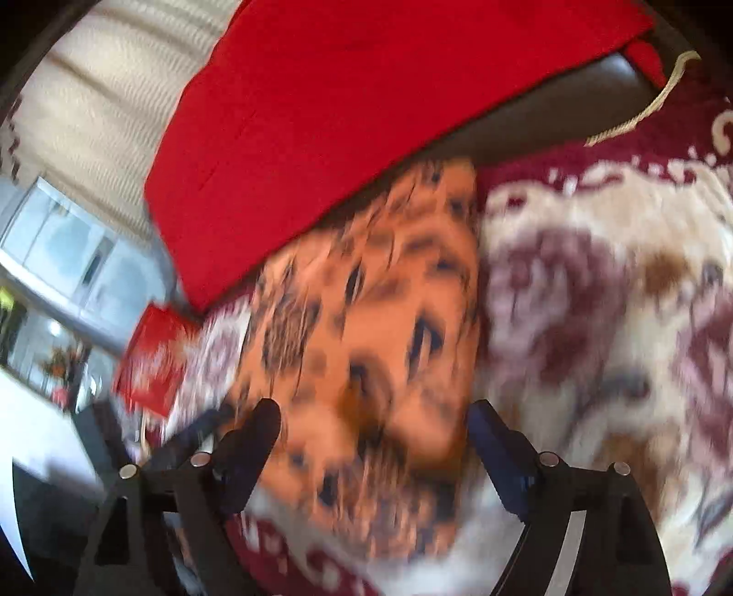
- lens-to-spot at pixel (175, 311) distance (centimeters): 69
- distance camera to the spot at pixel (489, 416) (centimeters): 10
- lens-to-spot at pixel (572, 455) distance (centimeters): 11
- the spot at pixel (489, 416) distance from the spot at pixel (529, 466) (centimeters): 3
